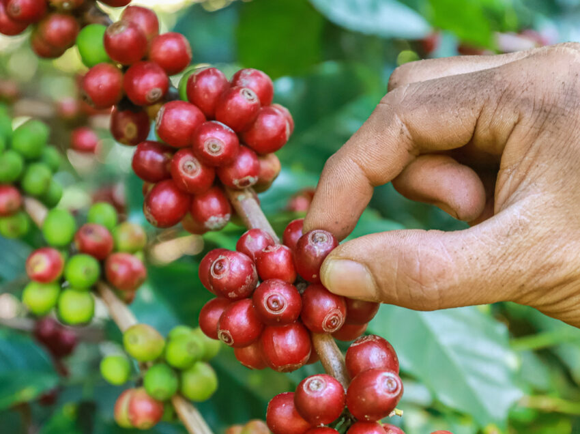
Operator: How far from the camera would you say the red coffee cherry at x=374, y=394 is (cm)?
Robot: 17.5
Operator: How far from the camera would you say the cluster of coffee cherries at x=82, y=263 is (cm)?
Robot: 24.4
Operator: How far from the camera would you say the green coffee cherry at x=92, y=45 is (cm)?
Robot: 22.3
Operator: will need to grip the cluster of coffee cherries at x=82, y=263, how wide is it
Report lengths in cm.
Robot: 4.5
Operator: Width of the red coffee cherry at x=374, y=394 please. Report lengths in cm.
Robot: 1.3
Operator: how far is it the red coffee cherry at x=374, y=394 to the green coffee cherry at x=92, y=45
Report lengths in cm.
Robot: 12.8
